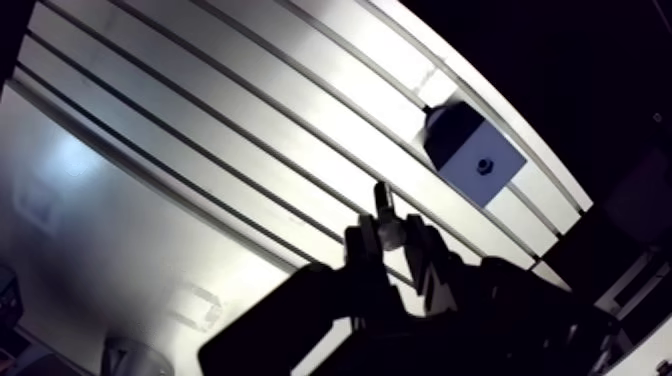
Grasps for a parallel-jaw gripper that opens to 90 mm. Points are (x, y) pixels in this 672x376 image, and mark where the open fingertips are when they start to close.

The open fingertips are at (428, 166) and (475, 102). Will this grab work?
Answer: Yes

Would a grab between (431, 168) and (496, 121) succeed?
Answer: Yes

